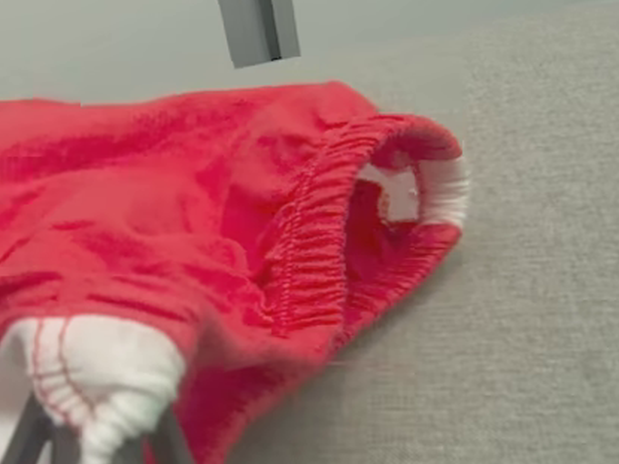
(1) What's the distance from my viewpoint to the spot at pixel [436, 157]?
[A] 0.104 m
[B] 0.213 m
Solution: B
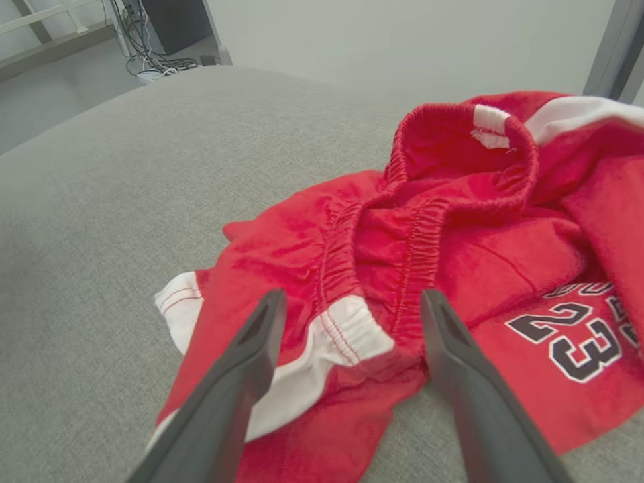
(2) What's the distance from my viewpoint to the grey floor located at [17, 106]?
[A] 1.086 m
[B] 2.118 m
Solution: B
